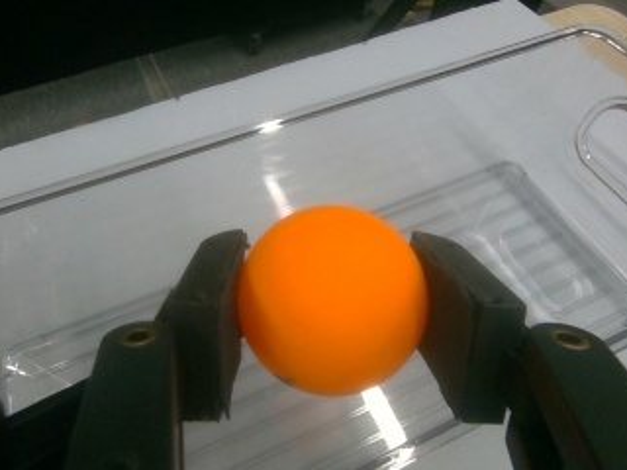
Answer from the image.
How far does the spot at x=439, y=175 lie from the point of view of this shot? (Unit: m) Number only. 0.219
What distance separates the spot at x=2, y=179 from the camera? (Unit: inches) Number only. 8.1
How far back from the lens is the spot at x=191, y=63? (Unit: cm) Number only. 125.7
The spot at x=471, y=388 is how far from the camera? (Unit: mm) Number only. 73
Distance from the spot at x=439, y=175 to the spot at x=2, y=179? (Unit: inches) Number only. 8.7
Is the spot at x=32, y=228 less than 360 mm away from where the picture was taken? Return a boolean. True
